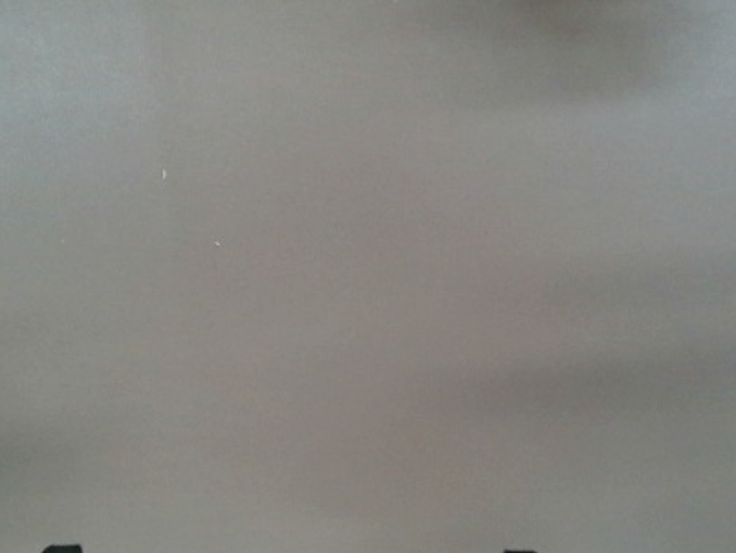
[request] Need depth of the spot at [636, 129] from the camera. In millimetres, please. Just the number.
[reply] 569
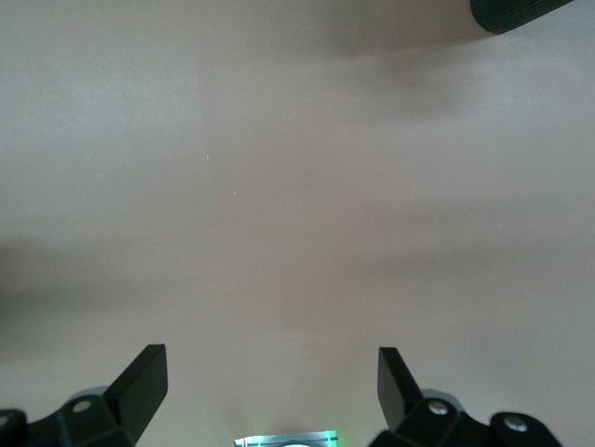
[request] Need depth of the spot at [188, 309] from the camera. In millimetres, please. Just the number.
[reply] 618
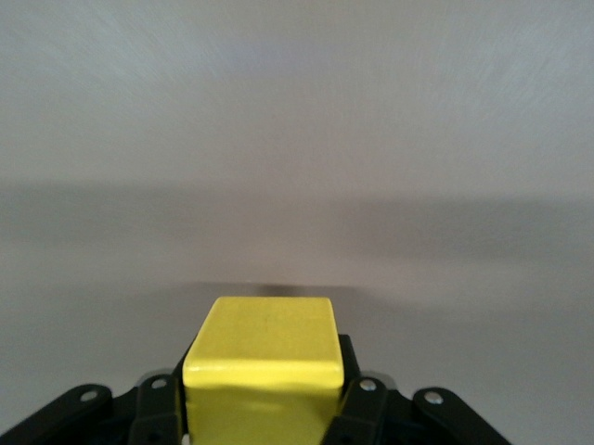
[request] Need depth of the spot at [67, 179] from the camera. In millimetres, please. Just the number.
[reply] 179
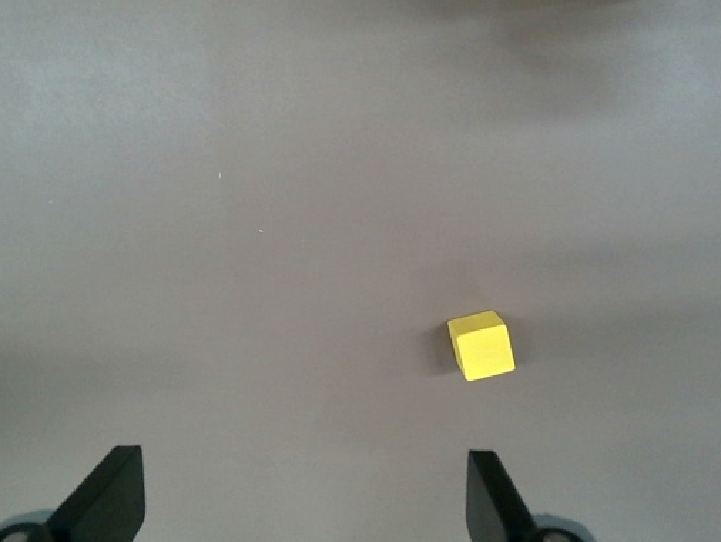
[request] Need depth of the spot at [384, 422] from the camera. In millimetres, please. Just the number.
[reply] 607
